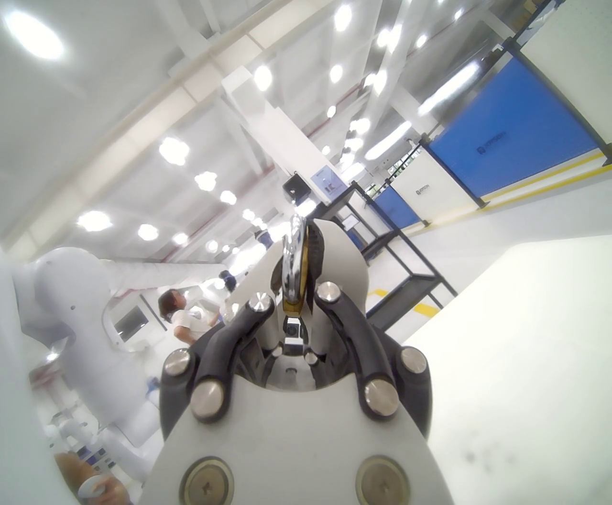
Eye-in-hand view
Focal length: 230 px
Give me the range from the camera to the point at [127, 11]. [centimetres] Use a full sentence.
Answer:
Measured from the camera, the point at [127, 11] is 173.5 cm away.
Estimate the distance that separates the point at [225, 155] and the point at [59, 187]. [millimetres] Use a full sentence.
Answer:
The point at [225, 155] and the point at [59, 187] sit about 2192 mm from each other.
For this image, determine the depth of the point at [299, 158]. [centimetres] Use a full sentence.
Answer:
Looking through the camera, the point at [299, 158] is about 287.9 cm away.
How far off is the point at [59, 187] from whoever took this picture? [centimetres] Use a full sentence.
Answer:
The range from the camera to the point at [59, 187] is 242.7 cm.
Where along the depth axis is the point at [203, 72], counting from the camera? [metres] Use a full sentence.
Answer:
The range from the camera to the point at [203, 72] is 2.441 m.
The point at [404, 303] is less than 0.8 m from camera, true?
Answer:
no
